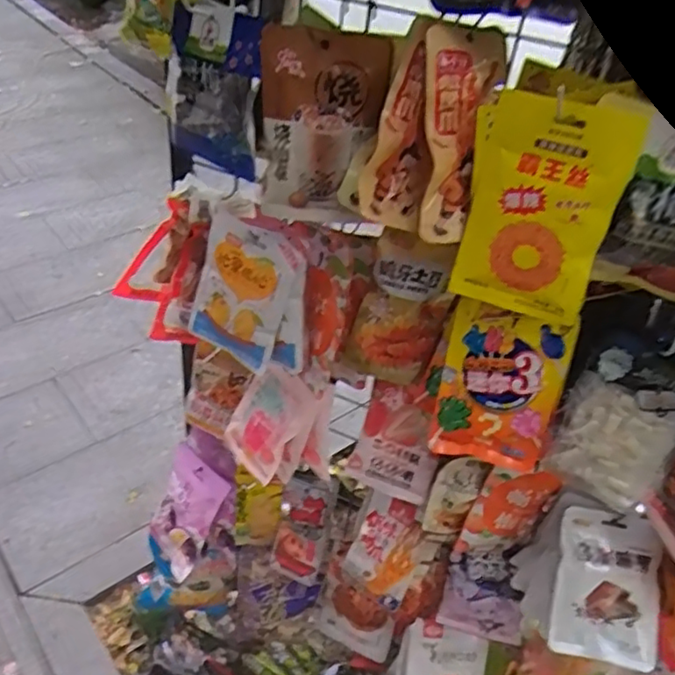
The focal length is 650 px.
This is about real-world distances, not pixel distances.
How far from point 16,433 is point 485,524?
1.449 metres

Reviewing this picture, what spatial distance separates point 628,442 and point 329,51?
0.450 m

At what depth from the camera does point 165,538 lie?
3.222 ft

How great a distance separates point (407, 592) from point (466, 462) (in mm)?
269

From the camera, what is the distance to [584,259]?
1.721ft

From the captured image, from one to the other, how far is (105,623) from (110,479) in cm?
38.3

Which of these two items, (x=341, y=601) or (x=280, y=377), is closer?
(x=280, y=377)

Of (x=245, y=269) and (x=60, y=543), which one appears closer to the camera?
(x=245, y=269)

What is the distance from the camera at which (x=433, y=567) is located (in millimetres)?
897

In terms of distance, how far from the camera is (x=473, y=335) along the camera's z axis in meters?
0.643

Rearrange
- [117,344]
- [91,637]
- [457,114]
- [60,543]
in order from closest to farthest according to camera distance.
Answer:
[457,114] < [91,637] < [60,543] < [117,344]

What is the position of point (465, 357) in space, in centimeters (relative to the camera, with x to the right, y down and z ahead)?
(13.0, 2.0, 65.3)

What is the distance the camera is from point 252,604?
1.057 m

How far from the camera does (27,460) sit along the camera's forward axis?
1.709 m

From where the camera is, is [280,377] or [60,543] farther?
[60,543]

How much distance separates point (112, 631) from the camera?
1407mm

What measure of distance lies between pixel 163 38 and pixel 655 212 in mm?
474

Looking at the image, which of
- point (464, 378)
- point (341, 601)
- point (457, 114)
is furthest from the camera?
point (341, 601)

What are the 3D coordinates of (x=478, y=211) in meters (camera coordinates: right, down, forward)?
(0.118, -0.105, 0.542)

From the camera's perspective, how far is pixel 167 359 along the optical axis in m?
2.031

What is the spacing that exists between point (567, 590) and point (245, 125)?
59.3cm

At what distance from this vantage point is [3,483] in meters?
1.635

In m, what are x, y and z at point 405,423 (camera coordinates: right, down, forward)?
(0.081, 0.103, 0.774)
